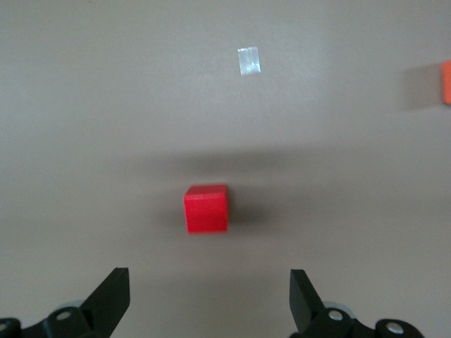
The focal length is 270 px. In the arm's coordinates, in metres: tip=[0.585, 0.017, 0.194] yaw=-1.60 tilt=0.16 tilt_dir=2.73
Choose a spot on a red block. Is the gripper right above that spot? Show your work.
Red block: pixel (206, 201)
Going straight down, the gripper lands at: (227, 187)
Error right in the image: about -0.024 m
Error up in the image: about -0.008 m
Image right, in the arm's axes = (cos(yaw), sin(yaw)) = (cos(-1.60), sin(-1.60)) = (-0.029, -1.000)
Image up, in the arm's axes = (-sin(yaw), cos(yaw)) = (1.000, -0.029)
Move = error right * image right + error up * image up = -0.024 * (-0.029, -1.000) + (-0.008) * (1.000, -0.029) = (-0.007, 0.024) m
New position = tip + move = (0.585, 0.017) + (-0.007, 0.024) = (0.578, 0.041) m
Length of the move = sqrt((-0.007)^2 + 0.024^2) = 0.025 m
Lined up (within 0.02 m)? 0.025 >= 0.02, so no
